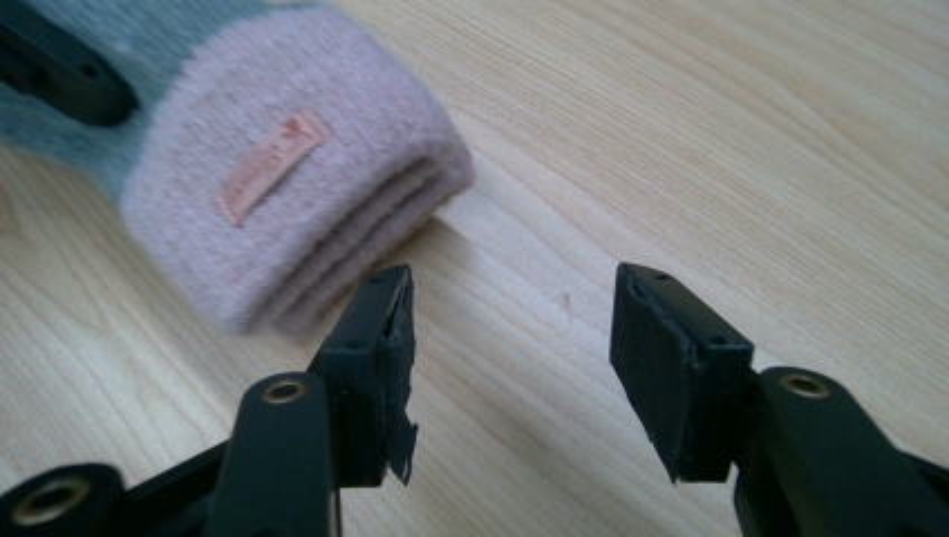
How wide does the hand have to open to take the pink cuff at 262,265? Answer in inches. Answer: 3 inches
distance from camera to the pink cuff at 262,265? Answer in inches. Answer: I'd estimate 4 inches.
